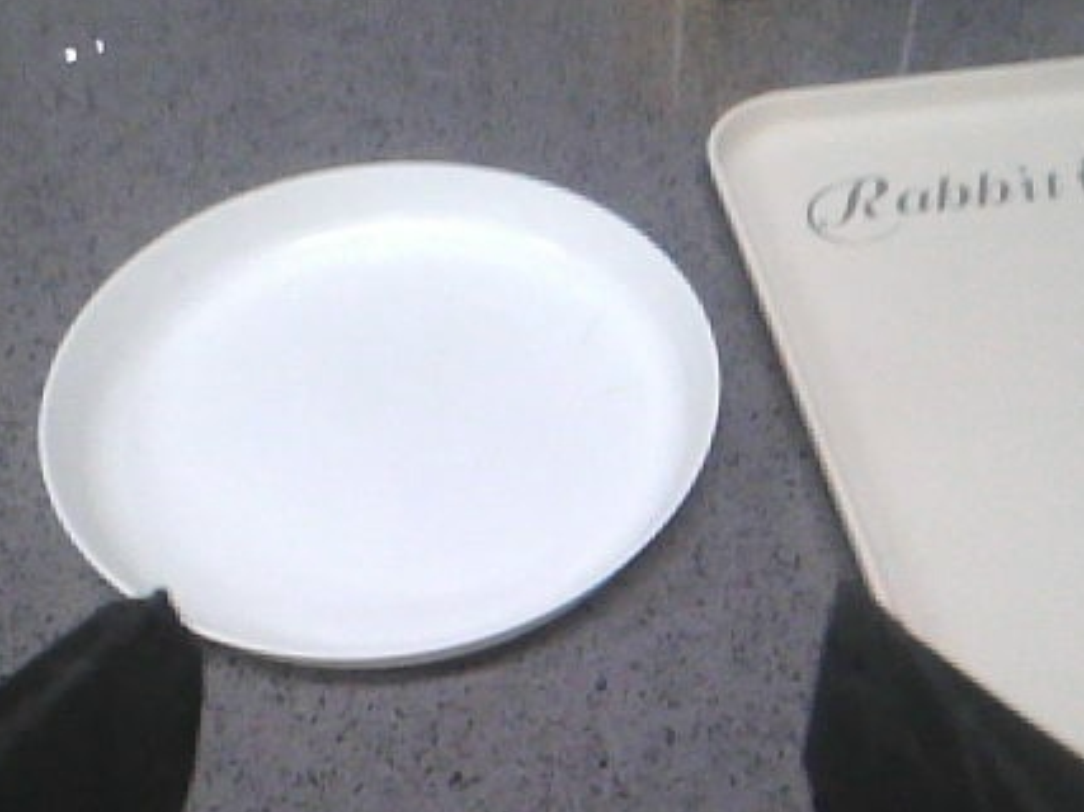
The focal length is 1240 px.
how wide the white plate at column 384, row 404 is? Give it in m. No need to be exact.
Answer: Approximately 0.18 meters.
